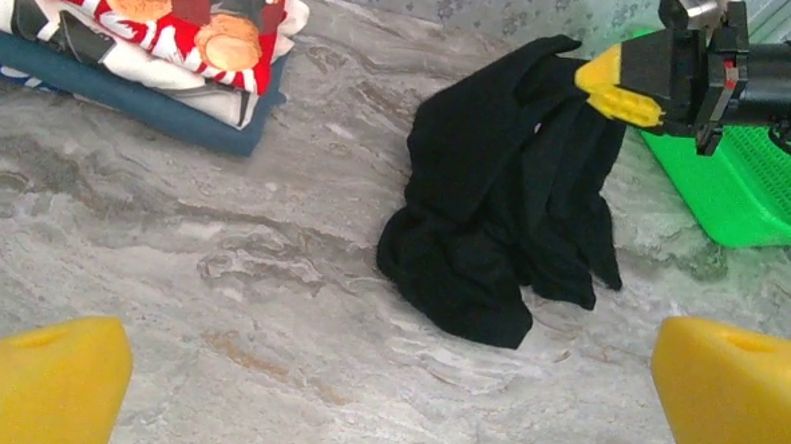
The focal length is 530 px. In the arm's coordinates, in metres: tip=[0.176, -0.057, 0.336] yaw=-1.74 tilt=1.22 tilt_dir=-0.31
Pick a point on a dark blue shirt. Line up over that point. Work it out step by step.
Dark blue shirt: pixel (150, 95)
Going straight down, the gripper lands: below the image
Gap right in the image: about -0.120 m
Gap up in the image: about 0.304 m
Image right, in the arm's axes = (cos(yaw), sin(yaw)) = (cos(-1.74), sin(-1.74)) = (-0.168, -0.986)
Image up, in the arm's axes = (-sin(yaw), cos(yaw)) = (0.986, -0.168)
Move = gap right * image right + gap up * image up = -0.120 * (-0.168, -0.986) + 0.304 * (0.986, -0.168) = (0.320, 0.067) m
Goal = tip + move = (0.176, -0.057) + (0.320, 0.067) = (0.496, 0.010) m
Length of the move = sqrt(0.320^2 + 0.067^2) = 0.327 m
Lined up before moving (within 0.02 m)? 0.327 >= 0.02, so no
